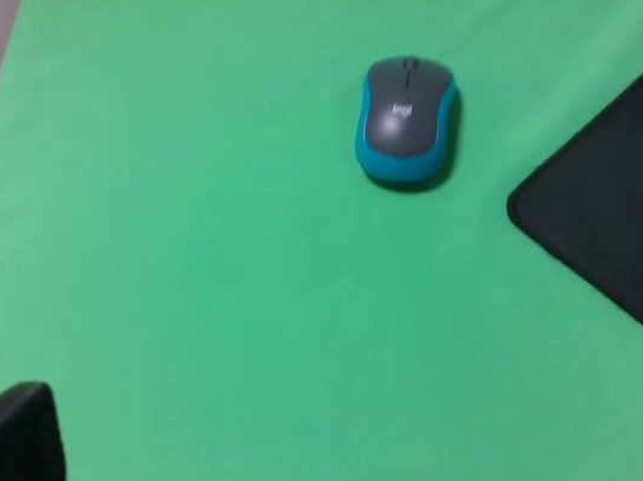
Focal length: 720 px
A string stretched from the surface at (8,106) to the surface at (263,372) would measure 26 cm.
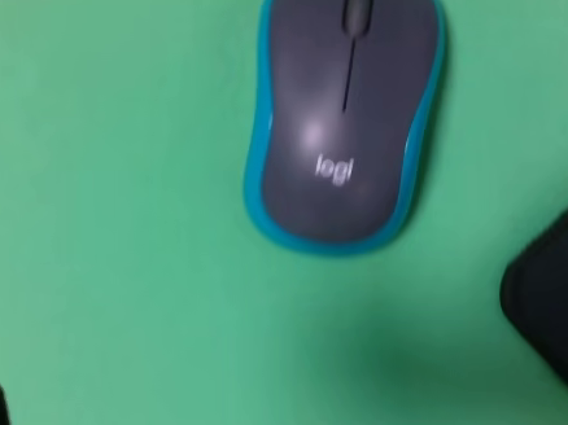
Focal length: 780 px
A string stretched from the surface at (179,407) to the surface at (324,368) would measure 6 cm.
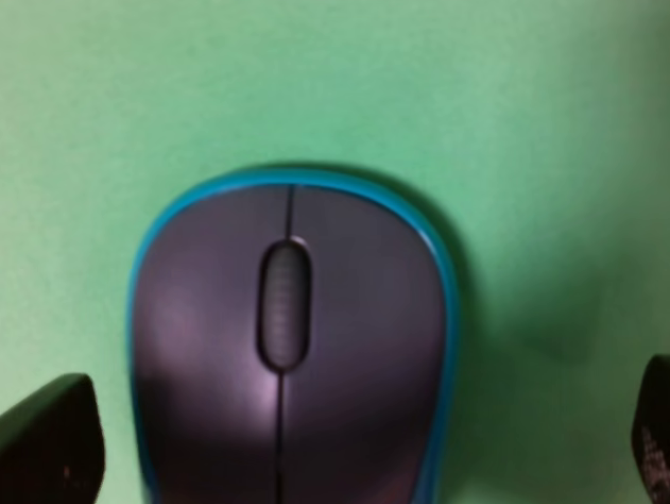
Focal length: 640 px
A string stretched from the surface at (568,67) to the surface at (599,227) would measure 3 cm.
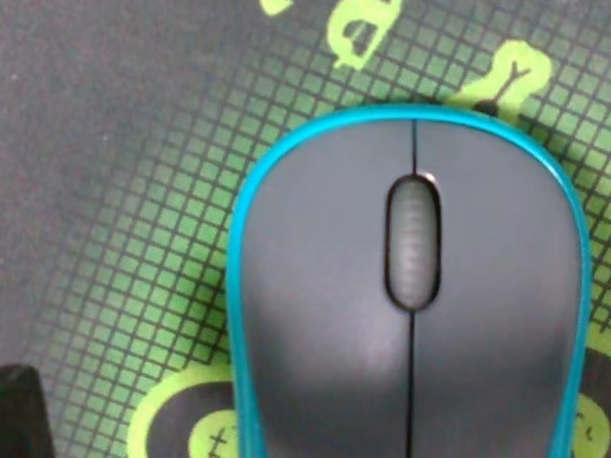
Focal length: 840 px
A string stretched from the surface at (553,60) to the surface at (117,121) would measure 8 cm.
